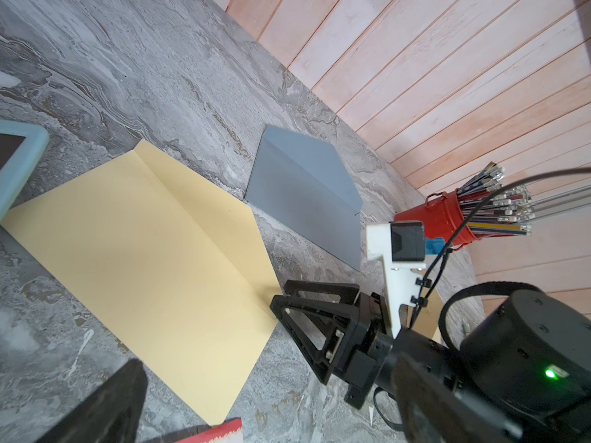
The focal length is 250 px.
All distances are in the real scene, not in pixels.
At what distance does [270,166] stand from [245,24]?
0.248 m

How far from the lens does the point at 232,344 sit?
0.224 meters

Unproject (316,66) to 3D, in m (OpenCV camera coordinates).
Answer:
(0.035, -0.266, 0.470)

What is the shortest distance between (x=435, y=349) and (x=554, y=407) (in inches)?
2.56

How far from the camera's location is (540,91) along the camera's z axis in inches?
20.18

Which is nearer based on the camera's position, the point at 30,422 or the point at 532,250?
the point at 30,422

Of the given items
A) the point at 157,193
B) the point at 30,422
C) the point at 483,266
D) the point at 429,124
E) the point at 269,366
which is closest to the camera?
the point at 30,422

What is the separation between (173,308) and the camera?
0.656 feet

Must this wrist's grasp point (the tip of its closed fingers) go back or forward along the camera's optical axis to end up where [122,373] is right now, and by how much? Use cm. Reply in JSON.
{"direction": "back", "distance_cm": 1.7}

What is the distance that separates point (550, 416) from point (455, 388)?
4.7 centimetres

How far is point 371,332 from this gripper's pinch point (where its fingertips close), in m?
0.138

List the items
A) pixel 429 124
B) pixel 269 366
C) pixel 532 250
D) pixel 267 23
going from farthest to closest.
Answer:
pixel 532 250 → pixel 429 124 → pixel 267 23 → pixel 269 366

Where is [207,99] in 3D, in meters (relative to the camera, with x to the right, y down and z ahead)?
(-0.111, -0.141, 0.301)

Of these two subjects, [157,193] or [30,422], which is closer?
[30,422]

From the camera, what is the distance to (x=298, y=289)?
27.0 centimetres

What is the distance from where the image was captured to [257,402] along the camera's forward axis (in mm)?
223

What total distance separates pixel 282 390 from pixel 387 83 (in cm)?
51.1

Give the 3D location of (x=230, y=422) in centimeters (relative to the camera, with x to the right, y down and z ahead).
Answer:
(-5.5, 15.9, 20.2)

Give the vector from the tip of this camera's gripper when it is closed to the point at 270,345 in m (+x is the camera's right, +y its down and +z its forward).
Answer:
(-0.016, 0.066, 0.156)

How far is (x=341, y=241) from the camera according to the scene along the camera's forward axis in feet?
1.273

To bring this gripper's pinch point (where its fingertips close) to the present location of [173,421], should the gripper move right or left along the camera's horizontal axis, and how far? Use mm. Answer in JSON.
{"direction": "left", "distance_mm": 82}

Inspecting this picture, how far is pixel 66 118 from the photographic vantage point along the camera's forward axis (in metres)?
0.191

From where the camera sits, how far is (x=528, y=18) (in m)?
0.421

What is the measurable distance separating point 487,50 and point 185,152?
517 millimetres

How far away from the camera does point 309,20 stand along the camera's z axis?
0.413 metres

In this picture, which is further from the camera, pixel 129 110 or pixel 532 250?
pixel 532 250

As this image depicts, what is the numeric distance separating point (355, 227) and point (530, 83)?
408 millimetres
